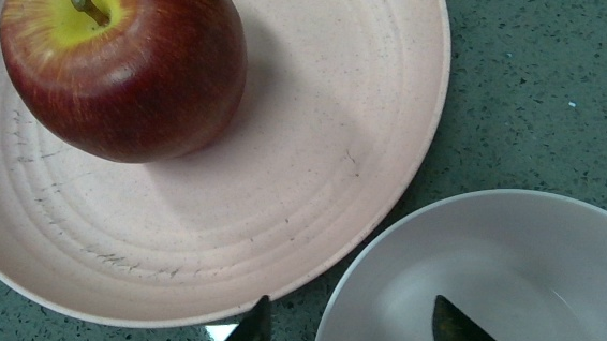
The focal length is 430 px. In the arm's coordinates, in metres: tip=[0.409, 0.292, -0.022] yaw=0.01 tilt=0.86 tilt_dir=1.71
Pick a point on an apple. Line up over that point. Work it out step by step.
Apple: pixel (123, 50)
Going straight down, the gripper lands at: (347, 316)
Gap right in the image ~ -0.062 m
Gap up in the image ~ 0.072 m
Image right, in the arm's axes = (cos(yaw), sin(yaw)) = (cos(0.01), sin(0.01)) = (1.000, 0.010)
Image up, in the arm's axes = (-sin(yaw), cos(yaw)) = (-0.010, 1.000)
Move = gap right * image right + gap up * image up = -0.062 * (1.000, 0.010) + 0.072 * (-0.010, 1.000) = (-0.063, 0.071) m
Target = tip + move = (0.409, 0.292) + (-0.063, 0.071) = (0.346, 0.363) m
Distance to move = sqrt((-0.063)**2 + 0.071**2) = 0.095 m
Lined up already (within 0.02 m)? 0.095 >= 0.02, so no
